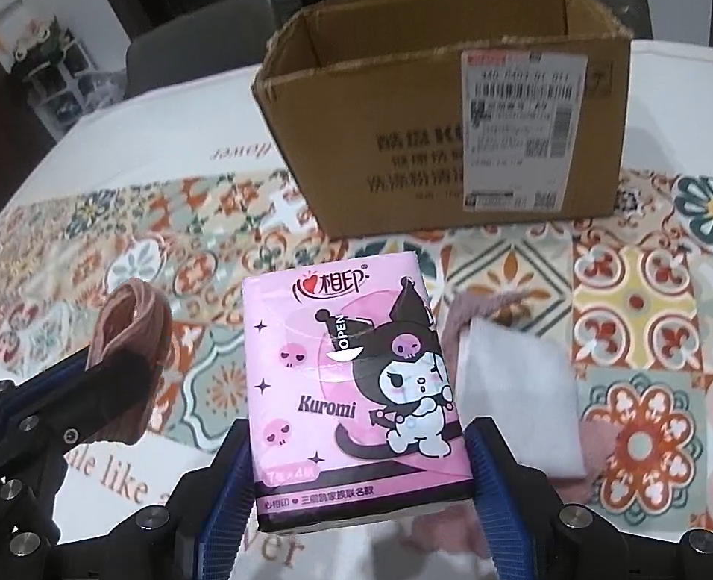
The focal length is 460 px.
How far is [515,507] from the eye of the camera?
0.246 feet

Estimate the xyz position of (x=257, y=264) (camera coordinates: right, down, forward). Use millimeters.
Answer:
(-84, -22, 384)

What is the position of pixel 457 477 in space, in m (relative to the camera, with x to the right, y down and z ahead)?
(0.022, 0.040, 0.092)

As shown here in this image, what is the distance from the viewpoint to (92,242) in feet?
1.66

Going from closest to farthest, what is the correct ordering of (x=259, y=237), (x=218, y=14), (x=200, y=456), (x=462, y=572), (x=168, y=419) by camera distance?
1. (x=462, y=572)
2. (x=200, y=456)
3. (x=168, y=419)
4. (x=259, y=237)
5. (x=218, y=14)

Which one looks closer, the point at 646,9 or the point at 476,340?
the point at 476,340

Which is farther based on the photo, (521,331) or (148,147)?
(148,147)

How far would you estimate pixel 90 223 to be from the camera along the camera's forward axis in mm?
540

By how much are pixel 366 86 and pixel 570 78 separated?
0.393 ft

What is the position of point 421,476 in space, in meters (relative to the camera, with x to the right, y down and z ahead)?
(0.014, 0.040, 0.092)

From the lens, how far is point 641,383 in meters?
0.23

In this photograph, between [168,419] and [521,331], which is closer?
[521,331]

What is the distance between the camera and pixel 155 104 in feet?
2.42

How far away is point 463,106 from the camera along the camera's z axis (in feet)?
0.83

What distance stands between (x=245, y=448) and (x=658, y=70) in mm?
581

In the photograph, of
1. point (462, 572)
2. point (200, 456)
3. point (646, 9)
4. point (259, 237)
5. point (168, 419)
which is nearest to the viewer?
point (462, 572)

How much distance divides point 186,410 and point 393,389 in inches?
10.18

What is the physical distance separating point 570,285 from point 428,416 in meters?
0.23

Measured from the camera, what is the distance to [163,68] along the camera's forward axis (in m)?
0.76

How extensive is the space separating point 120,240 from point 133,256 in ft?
0.17

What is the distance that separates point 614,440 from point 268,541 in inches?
8.19

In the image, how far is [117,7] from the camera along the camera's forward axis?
145.2cm

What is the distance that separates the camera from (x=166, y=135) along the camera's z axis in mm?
624
